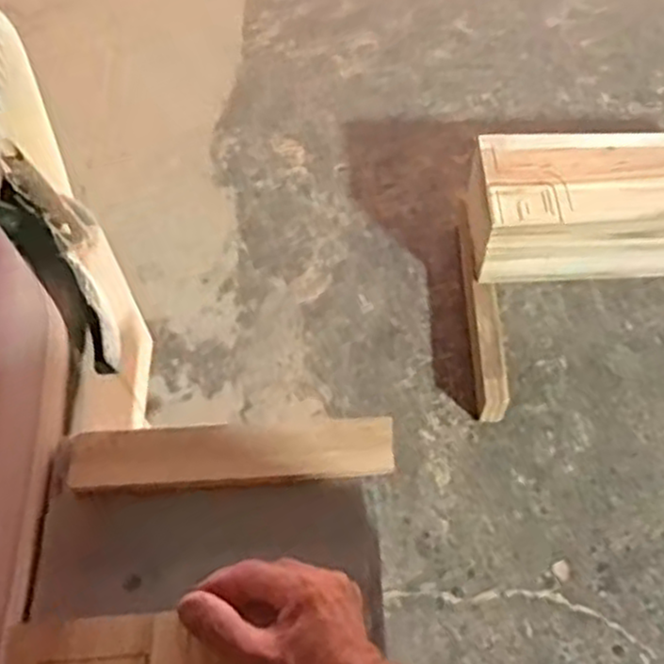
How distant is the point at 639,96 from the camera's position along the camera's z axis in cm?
179.2

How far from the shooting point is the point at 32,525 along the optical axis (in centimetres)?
59.6

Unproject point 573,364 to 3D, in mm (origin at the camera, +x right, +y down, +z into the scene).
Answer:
(488, 67, 1493)

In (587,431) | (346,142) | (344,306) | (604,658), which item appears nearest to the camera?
(604,658)

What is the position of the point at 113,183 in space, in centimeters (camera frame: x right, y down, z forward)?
(-48.9, -33.8, 174.2)

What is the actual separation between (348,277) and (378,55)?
2.203 feet

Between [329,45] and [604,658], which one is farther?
[329,45]

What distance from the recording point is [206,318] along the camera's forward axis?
1.606 m

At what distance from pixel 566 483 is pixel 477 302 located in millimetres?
391

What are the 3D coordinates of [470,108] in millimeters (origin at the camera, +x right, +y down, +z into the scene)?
(342, -554, 1817)

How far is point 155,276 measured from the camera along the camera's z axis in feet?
5.463

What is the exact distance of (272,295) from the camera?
162.4cm

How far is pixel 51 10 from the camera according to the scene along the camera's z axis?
6.703ft

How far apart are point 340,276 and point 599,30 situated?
100.3 centimetres

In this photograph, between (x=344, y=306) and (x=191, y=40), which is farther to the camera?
(x=191, y=40)

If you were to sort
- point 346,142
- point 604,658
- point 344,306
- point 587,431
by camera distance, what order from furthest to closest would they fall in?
point 346,142 → point 344,306 → point 587,431 → point 604,658

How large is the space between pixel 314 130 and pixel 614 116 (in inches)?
29.53

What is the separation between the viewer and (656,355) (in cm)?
148.6

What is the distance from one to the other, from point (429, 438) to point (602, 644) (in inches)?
18.38

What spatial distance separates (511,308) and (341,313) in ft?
1.178

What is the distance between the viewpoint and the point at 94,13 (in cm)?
204.8

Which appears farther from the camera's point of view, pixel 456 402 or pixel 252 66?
pixel 252 66

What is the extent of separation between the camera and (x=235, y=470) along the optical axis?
60.3 centimetres
